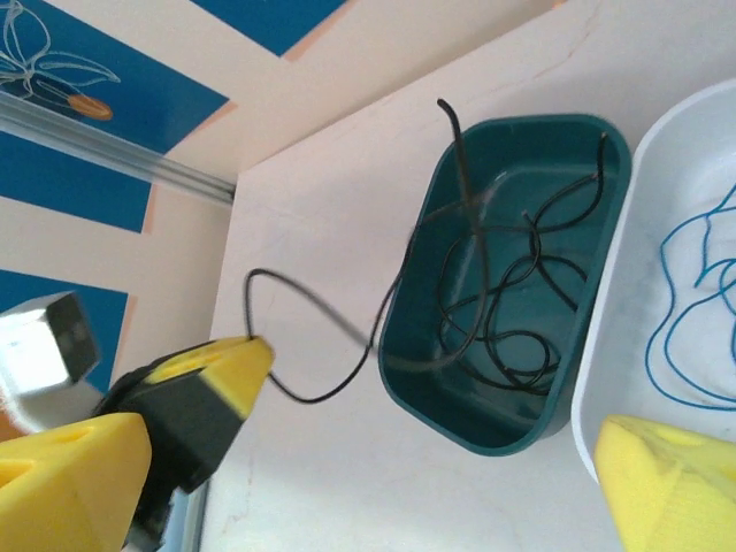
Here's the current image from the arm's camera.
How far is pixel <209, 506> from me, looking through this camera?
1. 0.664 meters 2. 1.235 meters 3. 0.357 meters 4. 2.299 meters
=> 1
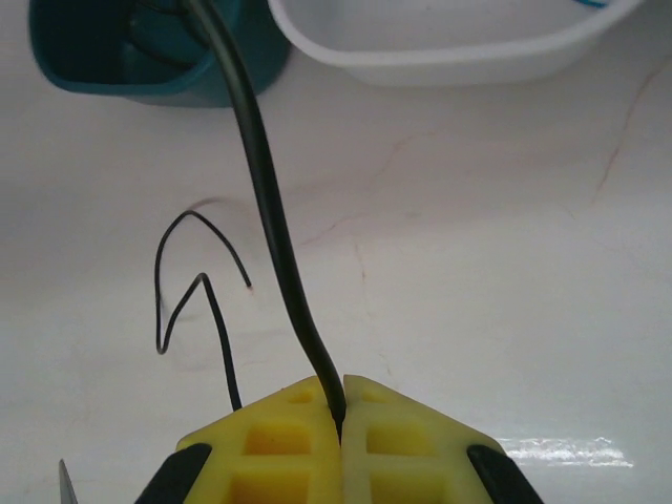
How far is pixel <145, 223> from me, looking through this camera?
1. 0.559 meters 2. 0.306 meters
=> 2
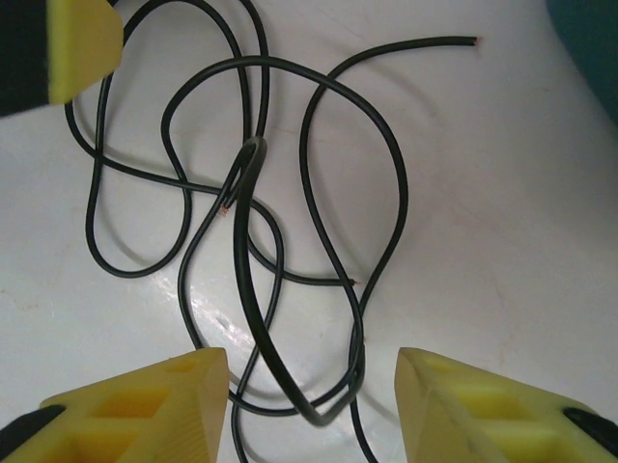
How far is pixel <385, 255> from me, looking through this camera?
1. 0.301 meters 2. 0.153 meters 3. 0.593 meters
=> 2
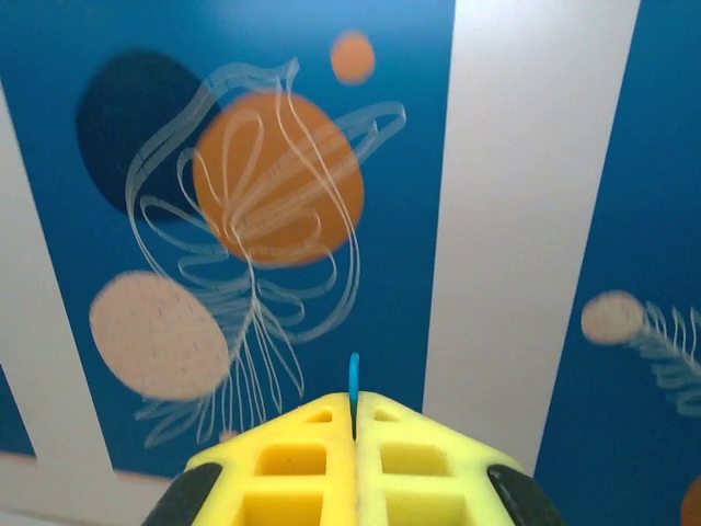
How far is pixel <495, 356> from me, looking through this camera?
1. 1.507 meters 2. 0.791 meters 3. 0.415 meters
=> 3
